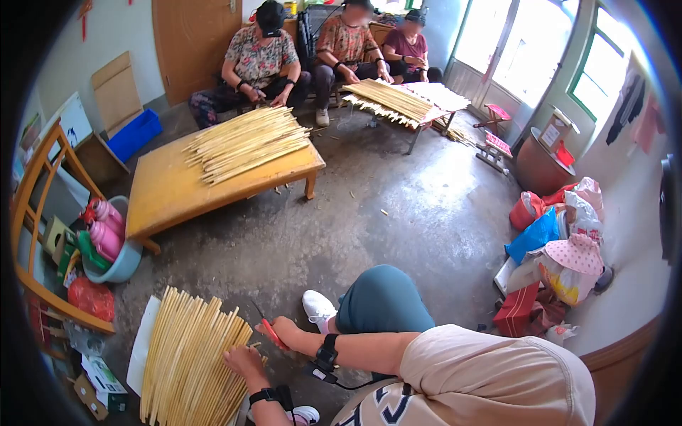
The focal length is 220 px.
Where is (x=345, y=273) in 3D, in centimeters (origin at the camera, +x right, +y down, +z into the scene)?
(1.1, 25.8, 87.5)

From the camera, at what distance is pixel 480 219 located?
45.33 inches

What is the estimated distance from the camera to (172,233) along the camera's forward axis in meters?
0.84

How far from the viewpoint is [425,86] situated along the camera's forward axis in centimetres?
155.1

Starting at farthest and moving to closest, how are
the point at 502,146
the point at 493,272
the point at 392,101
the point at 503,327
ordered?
the point at 502,146 > the point at 392,101 > the point at 493,272 > the point at 503,327

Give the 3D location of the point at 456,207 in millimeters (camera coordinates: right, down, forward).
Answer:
(685, -19, 1186)

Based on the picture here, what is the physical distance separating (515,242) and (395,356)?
1.14 m

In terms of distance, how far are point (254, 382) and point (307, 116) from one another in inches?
68.14

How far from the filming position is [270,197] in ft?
3.44

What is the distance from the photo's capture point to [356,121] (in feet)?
5.09

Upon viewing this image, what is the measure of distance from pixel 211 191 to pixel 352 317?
0.67m

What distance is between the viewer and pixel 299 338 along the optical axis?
0.38 m

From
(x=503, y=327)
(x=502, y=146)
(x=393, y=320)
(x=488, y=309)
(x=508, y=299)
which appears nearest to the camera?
(x=393, y=320)

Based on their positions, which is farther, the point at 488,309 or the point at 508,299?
the point at 488,309

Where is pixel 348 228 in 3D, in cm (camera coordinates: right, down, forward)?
(2.7, 8.4, 100.7)

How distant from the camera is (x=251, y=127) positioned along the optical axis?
974 mm

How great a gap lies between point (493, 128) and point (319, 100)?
1.93m

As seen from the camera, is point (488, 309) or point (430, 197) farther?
point (430, 197)

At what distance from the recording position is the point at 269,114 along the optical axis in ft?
3.45

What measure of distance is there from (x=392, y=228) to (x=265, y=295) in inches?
25.91

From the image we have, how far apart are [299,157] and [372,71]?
1.16 m

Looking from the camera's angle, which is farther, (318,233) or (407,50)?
(407,50)

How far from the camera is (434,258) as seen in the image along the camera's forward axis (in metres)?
0.95
